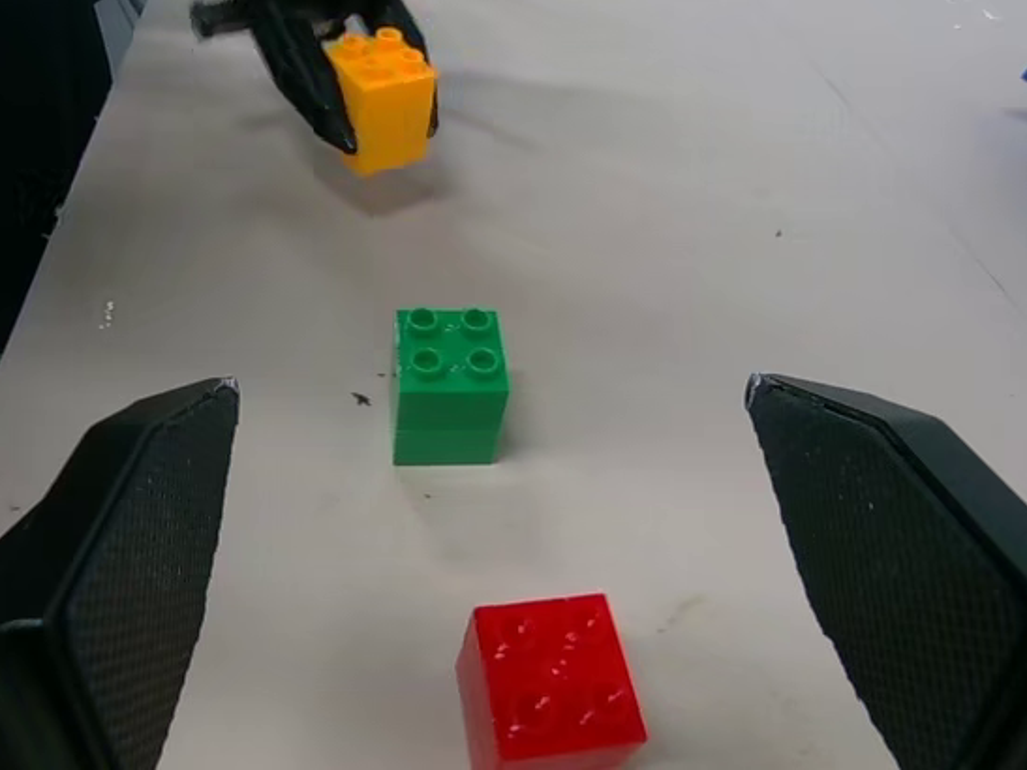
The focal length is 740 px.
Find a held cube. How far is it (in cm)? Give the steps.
Pixel: (380, 92)
Edges: (376, 32), (399, 165)
Size in the image = sqrt((399 - 376)**2 + (165 - 32)**2) = 135 px
Physical size ~ 5.1 cm
Distance from the camera = focal length * physical size / size in the image = 740 * 5.1 / 135 = 28.0 cm
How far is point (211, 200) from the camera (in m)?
0.283
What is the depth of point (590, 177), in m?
0.315
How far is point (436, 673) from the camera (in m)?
0.173
